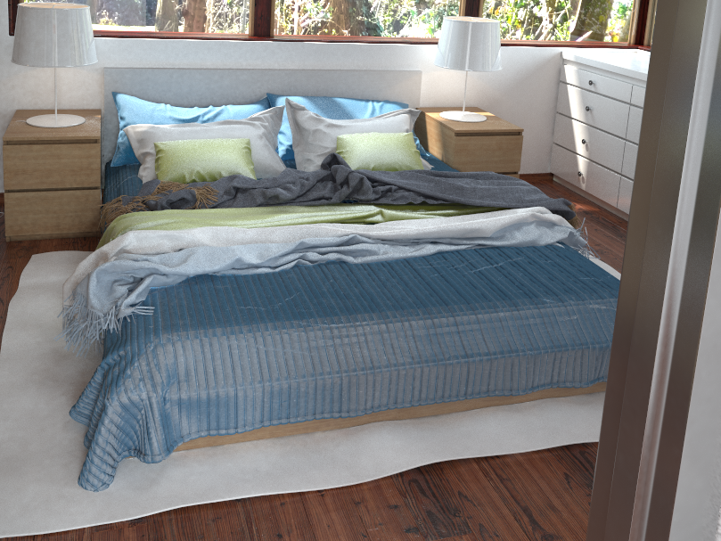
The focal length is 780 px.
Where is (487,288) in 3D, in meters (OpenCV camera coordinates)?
(0.45, 0.06, 2.87)

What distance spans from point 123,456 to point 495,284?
1361 mm

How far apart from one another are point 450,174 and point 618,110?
1.43 meters

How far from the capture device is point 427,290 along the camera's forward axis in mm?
2819

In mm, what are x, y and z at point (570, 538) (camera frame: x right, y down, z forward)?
(547, 679, 2215)

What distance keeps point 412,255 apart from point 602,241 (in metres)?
1.63

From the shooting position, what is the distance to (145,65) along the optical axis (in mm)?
4195

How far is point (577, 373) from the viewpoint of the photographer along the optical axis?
2739mm

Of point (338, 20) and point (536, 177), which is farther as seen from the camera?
point (536, 177)

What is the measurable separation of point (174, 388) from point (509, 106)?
3.35 metres

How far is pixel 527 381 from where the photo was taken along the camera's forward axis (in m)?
2.68

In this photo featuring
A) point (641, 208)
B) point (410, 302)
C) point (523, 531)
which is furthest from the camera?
point (410, 302)

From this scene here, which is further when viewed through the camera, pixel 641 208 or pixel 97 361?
pixel 97 361

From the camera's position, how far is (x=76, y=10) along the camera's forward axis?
11.7ft

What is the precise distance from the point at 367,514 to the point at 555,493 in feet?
1.79

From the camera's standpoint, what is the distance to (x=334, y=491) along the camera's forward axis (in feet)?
7.61

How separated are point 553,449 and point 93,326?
4.95 ft

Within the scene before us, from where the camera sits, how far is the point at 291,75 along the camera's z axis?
443 centimetres

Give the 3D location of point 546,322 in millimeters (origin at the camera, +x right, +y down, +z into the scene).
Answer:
(634, 169, 2745)

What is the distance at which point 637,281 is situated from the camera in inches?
25.6

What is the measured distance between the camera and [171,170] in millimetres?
3624

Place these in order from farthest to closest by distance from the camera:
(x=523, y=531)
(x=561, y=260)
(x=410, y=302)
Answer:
(x=561, y=260) > (x=410, y=302) > (x=523, y=531)

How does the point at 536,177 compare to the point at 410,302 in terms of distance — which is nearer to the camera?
the point at 410,302
